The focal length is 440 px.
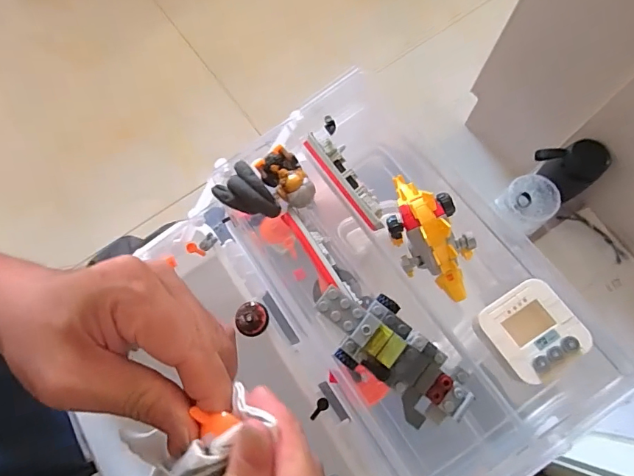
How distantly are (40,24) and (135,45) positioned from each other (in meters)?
0.231

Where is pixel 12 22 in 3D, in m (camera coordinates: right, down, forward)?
(-0.776, -0.549, 1.103)

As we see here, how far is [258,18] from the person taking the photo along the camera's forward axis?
5.132 feet

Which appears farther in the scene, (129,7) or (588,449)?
(129,7)

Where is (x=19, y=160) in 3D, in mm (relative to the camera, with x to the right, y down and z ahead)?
(-801, -210, 1170)

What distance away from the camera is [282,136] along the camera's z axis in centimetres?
28.8

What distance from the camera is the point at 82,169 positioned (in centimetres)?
122.6

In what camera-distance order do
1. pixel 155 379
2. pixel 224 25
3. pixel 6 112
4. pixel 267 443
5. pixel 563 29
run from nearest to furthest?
1. pixel 267 443
2. pixel 155 379
3. pixel 563 29
4. pixel 6 112
5. pixel 224 25

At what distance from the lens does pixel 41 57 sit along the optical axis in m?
1.122

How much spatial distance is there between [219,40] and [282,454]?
1.627 meters

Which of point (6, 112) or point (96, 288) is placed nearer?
point (96, 288)

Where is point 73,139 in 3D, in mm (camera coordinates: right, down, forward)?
(-673, -272, 1201)

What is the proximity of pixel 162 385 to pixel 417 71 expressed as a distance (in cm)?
85.0

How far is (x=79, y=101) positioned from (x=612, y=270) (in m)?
1.295

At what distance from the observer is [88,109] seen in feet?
3.905

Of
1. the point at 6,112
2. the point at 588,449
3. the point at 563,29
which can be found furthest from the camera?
the point at 6,112

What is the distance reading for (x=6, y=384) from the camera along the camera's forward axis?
27.5 centimetres

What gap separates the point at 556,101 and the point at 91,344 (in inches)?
37.39

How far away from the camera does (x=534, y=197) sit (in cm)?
70.8

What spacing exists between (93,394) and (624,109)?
2.465 feet

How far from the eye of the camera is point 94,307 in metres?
0.207

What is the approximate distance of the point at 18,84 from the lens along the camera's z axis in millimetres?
1128

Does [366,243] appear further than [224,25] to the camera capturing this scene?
No
